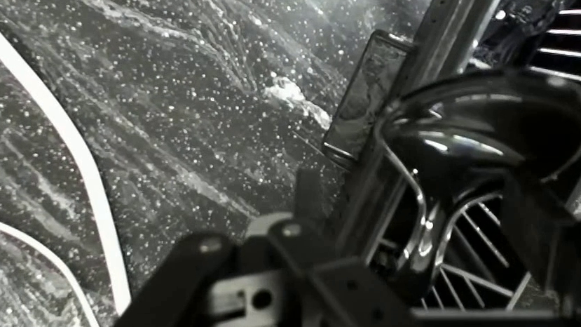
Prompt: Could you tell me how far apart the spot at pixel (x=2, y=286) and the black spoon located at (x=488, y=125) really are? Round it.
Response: 31cm

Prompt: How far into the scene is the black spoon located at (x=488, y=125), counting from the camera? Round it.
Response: 15cm

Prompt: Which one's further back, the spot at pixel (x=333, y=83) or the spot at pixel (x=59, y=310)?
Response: The spot at pixel (x=59, y=310)

